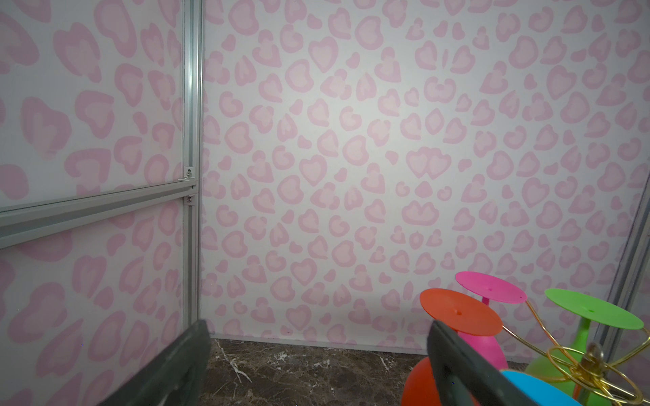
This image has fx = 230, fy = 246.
Determine whether the spot at (417, 279) or the spot at (155, 289) is closer to the camera. -> spot at (155, 289)
90 centimetres: is the spot at (430, 104) farther than that from the camera? Answer yes or no. -> no
Can you tell how far the spot at (552, 26) is from the camera in centimetres? Number only. -> 55.8
Looking at this photo, what's the depth of the spot at (443, 194) in centimetres? Number only. -> 61.7
Please compute the straight-line distance between the spot at (430, 104) and the spot at (498, 196). Use centimetres. Number only. -> 30.4
does the spot at (498, 196) sit further than 100 centimetres away from the lens
Answer yes or no. -> no
